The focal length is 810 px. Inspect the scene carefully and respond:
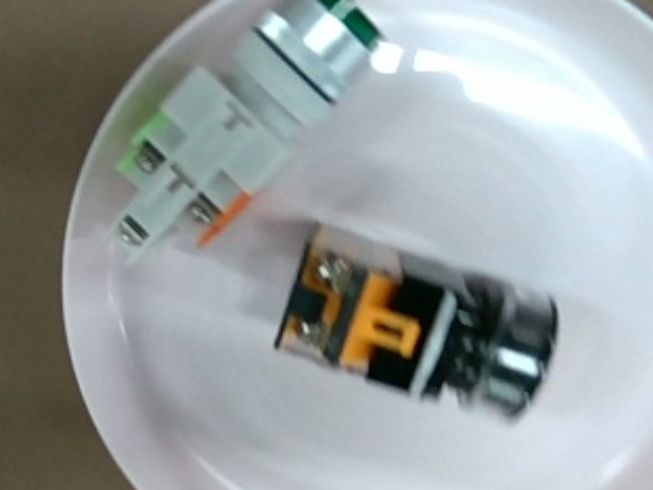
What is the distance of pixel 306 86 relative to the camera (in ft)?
0.65

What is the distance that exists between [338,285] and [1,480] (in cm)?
13.9

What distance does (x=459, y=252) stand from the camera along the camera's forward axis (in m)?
0.23

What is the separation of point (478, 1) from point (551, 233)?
0.06 metres

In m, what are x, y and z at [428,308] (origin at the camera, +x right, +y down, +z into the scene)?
(0.024, 0.016, 0.200)

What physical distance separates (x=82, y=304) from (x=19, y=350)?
3.5cm

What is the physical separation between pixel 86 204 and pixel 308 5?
0.260 feet

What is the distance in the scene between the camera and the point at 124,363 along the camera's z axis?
237 millimetres

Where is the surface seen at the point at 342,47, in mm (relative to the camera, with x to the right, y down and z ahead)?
(3, -46, 196)

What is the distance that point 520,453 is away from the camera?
239 millimetres

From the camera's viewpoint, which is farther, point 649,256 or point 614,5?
point 649,256

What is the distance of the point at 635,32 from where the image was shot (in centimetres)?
20.7

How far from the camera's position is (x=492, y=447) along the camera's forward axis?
0.24 metres

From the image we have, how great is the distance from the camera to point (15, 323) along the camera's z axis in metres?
0.24

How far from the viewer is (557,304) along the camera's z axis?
0.23 m

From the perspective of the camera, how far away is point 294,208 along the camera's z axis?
0.23m

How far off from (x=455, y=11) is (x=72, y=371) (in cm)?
15.2

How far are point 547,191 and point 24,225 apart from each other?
150 mm

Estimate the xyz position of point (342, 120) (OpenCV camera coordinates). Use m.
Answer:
(0.004, -0.033, 0.224)

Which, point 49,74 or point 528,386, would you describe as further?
point 49,74
